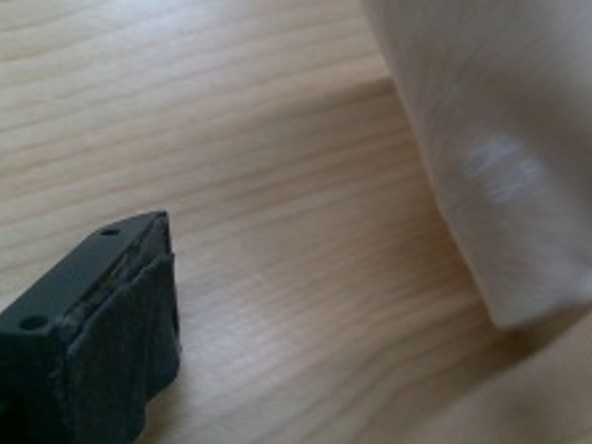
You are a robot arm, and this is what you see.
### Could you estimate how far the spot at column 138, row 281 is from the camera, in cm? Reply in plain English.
Seen from the camera, the spot at column 138, row 281 lies at a depth of 7.9 cm.

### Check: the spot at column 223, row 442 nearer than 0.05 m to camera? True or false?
False.

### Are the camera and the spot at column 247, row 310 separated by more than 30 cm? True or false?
False.

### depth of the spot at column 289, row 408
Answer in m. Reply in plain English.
Relative to the camera, the spot at column 289, row 408 sits at a depth of 0.100 m.

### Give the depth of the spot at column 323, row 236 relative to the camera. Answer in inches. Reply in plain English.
The estimated depth of the spot at column 323, row 236 from the camera is 4.7 in.

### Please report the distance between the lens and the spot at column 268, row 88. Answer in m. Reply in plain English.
From the viewpoint of this photo, the spot at column 268, row 88 is 0.137 m away.

